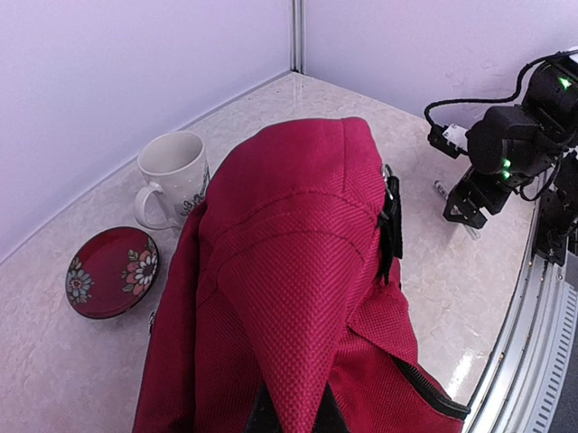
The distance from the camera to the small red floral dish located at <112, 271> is 41.9 cm.
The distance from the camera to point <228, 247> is 9.1 cm.
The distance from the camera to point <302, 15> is 78.5 cm.
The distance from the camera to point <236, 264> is 8.6 cm.
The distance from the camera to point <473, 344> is 34.1 cm.
